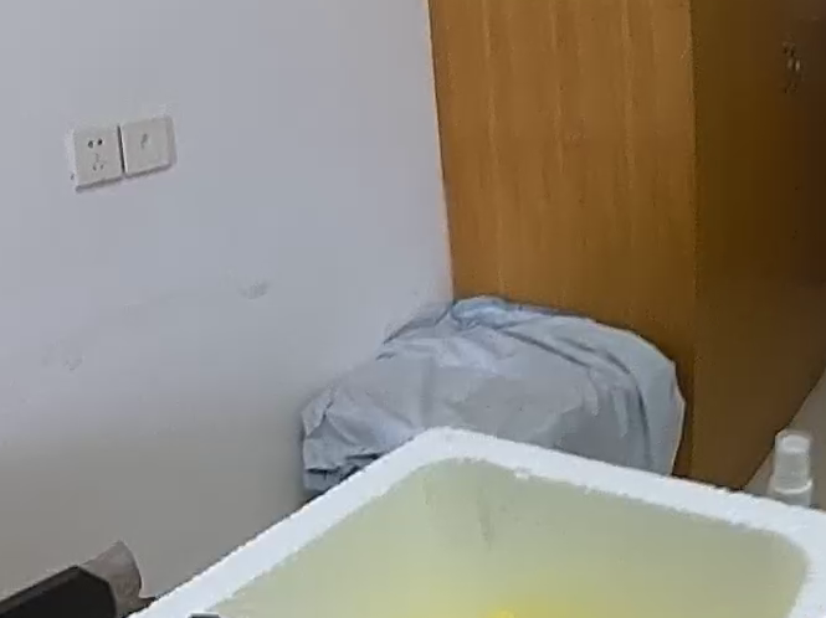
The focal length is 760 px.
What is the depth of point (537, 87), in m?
1.415
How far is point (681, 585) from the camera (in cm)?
25.3
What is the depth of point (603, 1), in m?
1.264
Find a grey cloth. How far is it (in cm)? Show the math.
Location: (486, 364)
Edge pixels: (314, 398), (675, 379)
Size in pixels = sqrt((675 - 314)^2 + (398 - 379)^2) = 361 px
True size: about 68.3 cm
Distance from the camera = focal length * true size / size in pixels = 760 * 68.3 / 361 = 143.8 cm
